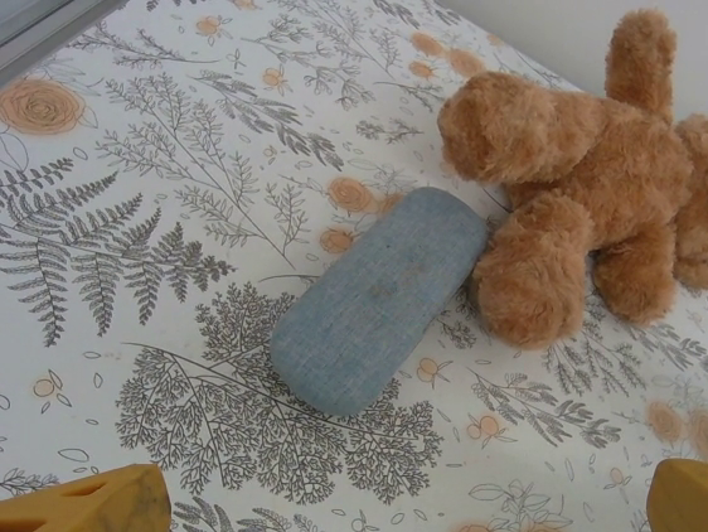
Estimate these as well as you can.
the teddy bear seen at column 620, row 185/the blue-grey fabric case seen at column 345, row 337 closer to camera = blue-grey fabric case
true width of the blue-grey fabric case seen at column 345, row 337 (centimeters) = 5.8
